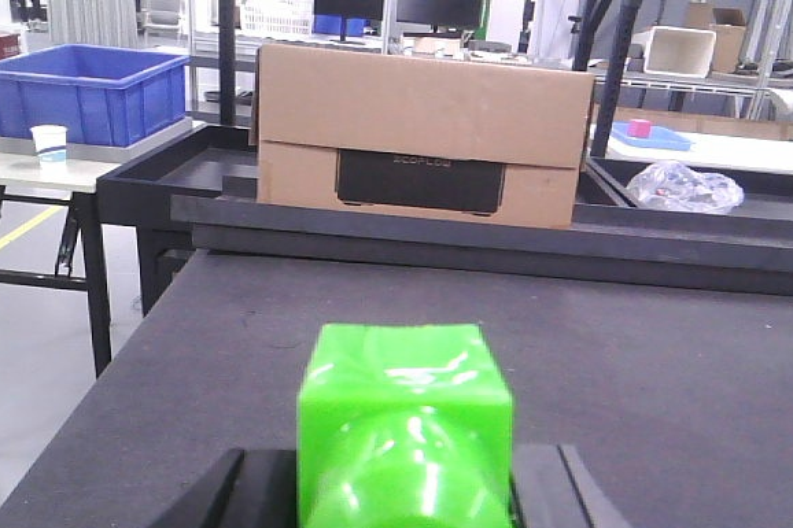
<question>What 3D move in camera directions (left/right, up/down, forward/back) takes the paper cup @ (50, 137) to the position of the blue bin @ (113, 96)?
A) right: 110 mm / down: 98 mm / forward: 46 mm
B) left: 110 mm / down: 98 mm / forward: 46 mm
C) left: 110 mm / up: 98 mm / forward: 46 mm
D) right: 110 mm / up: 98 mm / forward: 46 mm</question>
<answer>D</answer>
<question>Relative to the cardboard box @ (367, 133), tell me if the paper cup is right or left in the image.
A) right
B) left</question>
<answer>B</answer>
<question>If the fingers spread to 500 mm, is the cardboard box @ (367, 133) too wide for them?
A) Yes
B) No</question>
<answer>B</answer>
